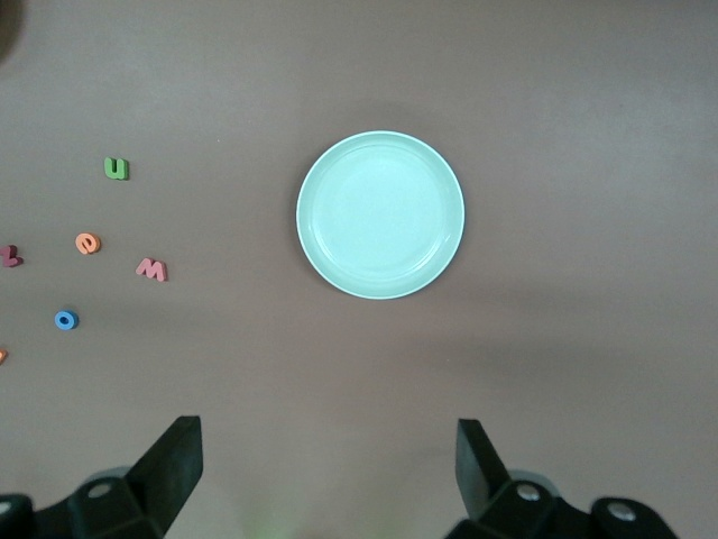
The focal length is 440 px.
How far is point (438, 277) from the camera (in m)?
0.556
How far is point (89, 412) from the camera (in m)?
0.599
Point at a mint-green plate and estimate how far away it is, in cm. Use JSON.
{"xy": [379, 204], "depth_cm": 53.1}
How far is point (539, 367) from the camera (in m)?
0.584
